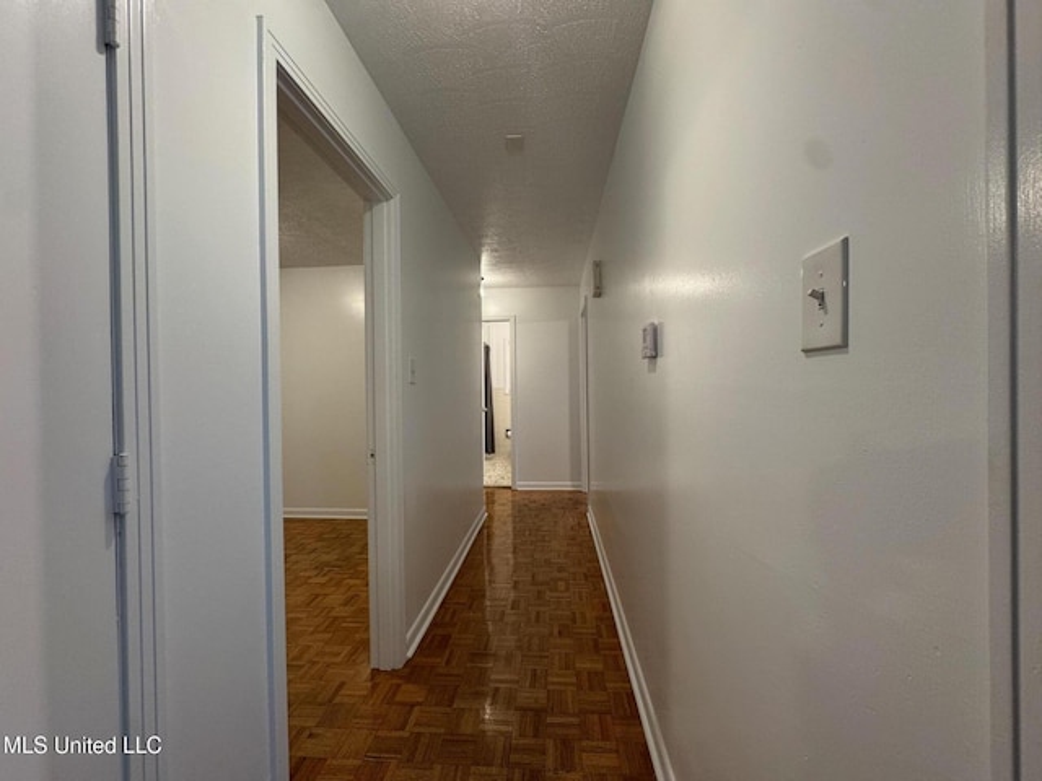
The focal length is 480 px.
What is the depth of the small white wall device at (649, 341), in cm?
149.7
